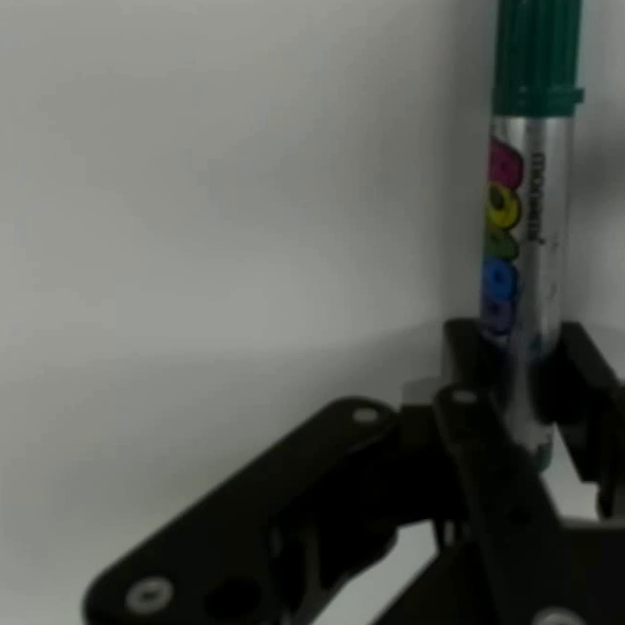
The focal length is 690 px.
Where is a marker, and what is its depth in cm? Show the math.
Position in the image: (531, 219)
Edge pixels: (485, 201), (570, 207)
Apparent size = sqrt((570 - 485)**2 + (207 - 201)**2) = 85 px
Real size ~ 1.8 cm
Distance from the camera = focal length * real size / apparent size = 690 * 1.8 / 85 = 14.6 cm
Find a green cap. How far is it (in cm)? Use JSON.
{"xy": [538, 34], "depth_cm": 13.2}
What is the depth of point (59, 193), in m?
0.16
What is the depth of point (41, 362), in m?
0.17
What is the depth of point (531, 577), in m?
0.08
